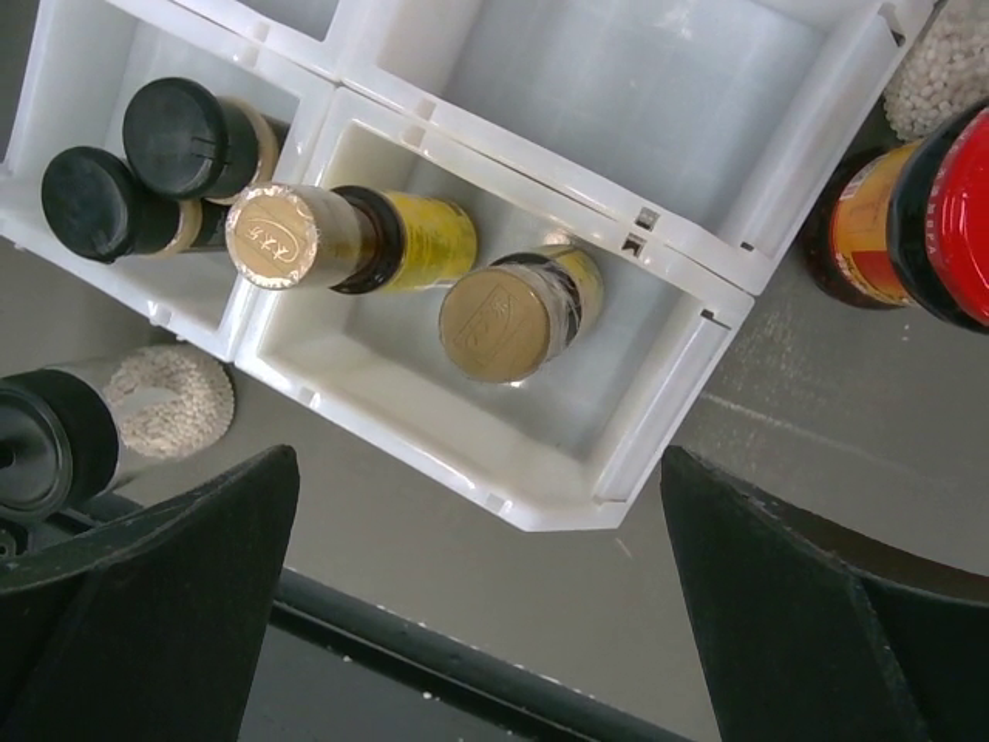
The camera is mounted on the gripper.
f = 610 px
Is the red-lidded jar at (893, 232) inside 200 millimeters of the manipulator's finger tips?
Yep.
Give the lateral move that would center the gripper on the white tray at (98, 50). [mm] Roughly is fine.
For the white tray at (98, 50): 194 millimeters to the left.
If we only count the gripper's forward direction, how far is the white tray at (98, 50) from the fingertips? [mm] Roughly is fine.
About 237 millimeters, forward only.
